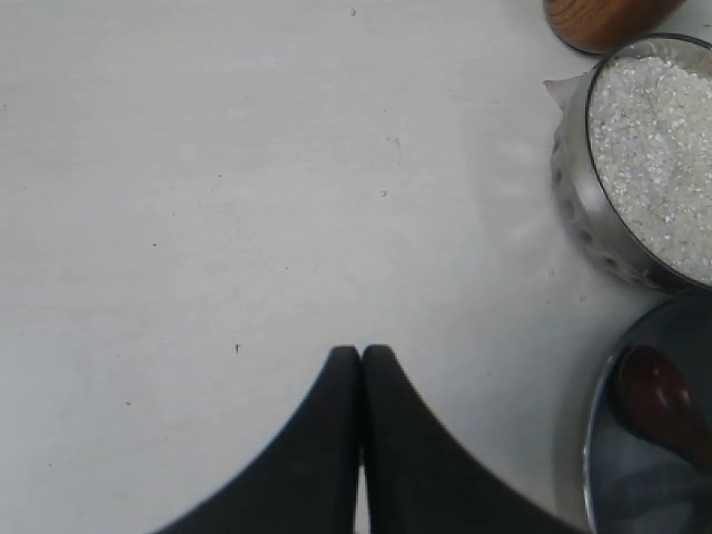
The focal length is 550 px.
How far is the spot at [495, 186] from where the picture was taken?

It's 32.0 centimeters away.

How far away from the viewer does the spot at [392, 30] sit?

I'd estimate 33.4 centimeters.

For this image, determine the depth of the spot at [206, 229].

It's about 26.7 centimeters away.

